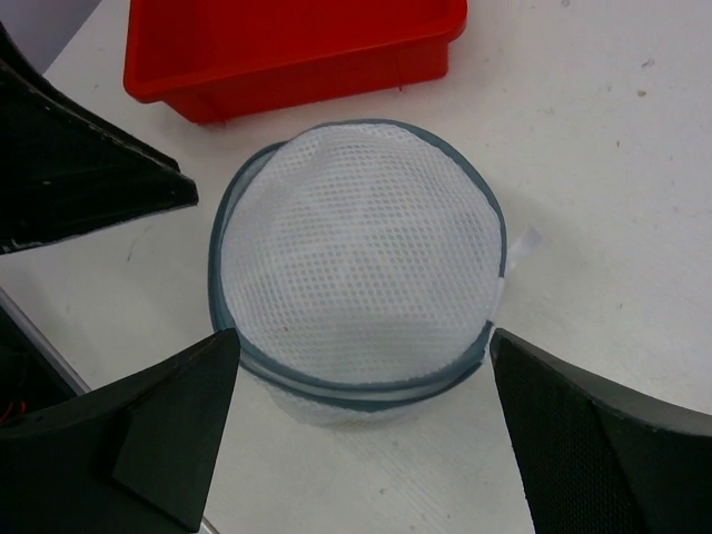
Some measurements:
Does the laundry bag at (x=356, y=261) fall at a range of less than 300 mm from the camera? yes
What's the camera's distance to the point at (x=194, y=484)? (in mm) Digits only. 112
Tell me which of the point at (x=681, y=398) and the point at (x=53, y=225) sits nearer to the lens. point at (x=53, y=225)
Quick one: depth of the point at (x=492, y=388)? (in mm) Digits only. 327
Depth reading at the point at (x=273, y=478)? (in mm) Digits only. 350
Could you check if the point at (x=7, y=263) is closer to the camera than 190 mm? no
